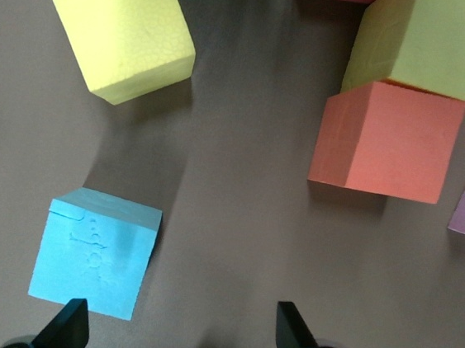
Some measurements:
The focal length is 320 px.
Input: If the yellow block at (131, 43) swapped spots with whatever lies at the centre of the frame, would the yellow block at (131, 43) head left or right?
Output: right
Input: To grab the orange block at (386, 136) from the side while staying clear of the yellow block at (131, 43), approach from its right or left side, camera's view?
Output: right
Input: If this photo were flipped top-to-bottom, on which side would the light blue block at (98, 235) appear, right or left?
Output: left
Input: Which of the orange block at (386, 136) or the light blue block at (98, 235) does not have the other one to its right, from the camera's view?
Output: the orange block
